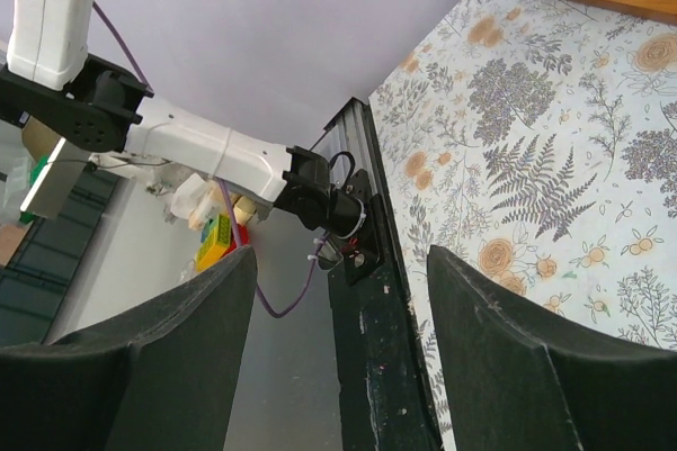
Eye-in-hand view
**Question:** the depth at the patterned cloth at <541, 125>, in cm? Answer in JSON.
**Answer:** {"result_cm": 46.9}

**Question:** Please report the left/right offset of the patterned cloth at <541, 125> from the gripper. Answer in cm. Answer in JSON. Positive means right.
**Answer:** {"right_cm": 20.9}

